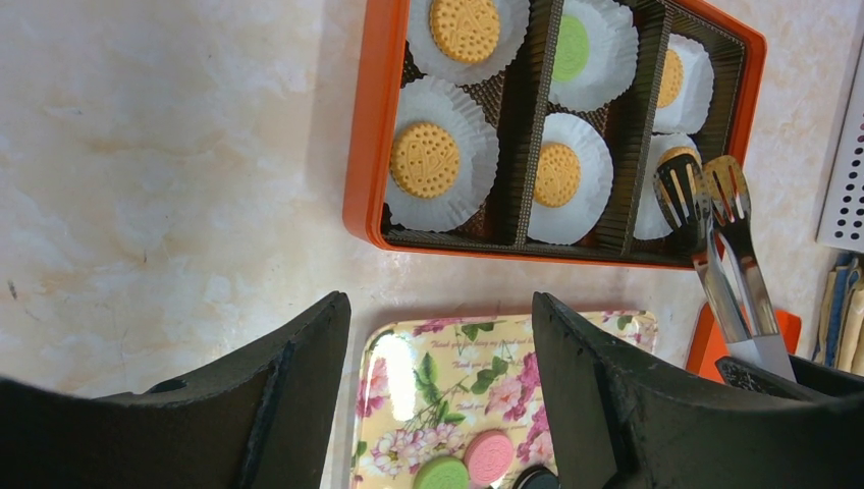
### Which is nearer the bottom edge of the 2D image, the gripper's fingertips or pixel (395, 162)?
The gripper's fingertips.

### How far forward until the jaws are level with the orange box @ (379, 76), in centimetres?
Approx. 13.9 cm.

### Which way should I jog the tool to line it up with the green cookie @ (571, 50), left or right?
Right.

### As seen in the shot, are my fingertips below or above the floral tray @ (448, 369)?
Above.

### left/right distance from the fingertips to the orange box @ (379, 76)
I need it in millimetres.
32 mm to the left.

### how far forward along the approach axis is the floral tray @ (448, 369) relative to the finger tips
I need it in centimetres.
Approx. 6.2 cm.

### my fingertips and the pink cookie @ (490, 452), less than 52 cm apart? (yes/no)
Yes.

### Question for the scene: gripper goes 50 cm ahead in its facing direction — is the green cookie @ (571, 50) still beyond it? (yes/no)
No.

